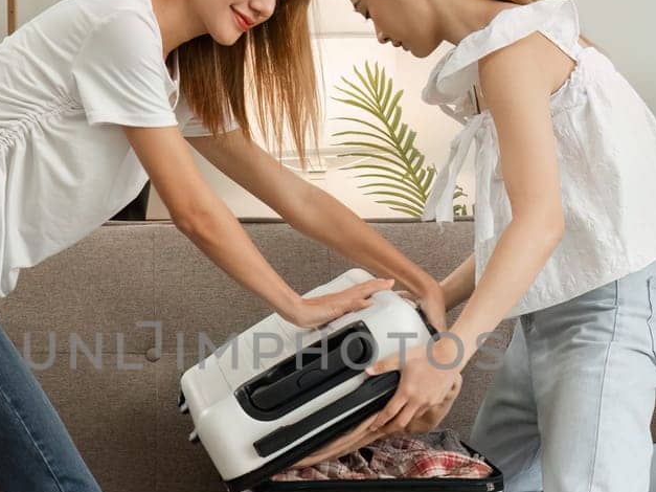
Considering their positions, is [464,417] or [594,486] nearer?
[594,486]

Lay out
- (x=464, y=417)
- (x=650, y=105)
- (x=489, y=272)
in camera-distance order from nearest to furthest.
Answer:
(x=489, y=272)
(x=464, y=417)
(x=650, y=105)

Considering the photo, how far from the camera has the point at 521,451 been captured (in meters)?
2.31

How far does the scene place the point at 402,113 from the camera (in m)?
4.30

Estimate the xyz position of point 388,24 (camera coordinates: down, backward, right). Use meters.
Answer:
(-0.31, -2.20, 0.08)

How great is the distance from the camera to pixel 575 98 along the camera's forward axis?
83.2 inches

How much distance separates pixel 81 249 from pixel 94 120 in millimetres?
670

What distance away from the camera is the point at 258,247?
8.42 feet

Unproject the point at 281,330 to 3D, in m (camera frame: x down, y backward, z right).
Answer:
(0.12, -2.13, -0.06)

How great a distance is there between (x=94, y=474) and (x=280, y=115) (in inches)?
28.0

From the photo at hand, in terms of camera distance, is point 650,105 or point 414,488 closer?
point 414,488

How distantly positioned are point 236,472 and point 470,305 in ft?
1.20

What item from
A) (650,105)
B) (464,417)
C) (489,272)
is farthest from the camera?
(650,105)

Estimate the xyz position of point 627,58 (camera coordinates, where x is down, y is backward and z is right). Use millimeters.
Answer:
(-465, -3939, 744)

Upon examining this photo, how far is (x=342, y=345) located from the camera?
197cm

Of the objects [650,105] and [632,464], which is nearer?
[632,464]

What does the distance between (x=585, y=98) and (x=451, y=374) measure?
0.44 meters

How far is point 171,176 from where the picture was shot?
1971 millimetres

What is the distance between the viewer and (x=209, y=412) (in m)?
1.99

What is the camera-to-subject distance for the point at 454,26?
215 centimetres

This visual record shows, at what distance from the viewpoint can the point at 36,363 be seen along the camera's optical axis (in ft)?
8.41

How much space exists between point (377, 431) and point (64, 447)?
40cm

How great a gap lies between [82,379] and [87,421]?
70 mm
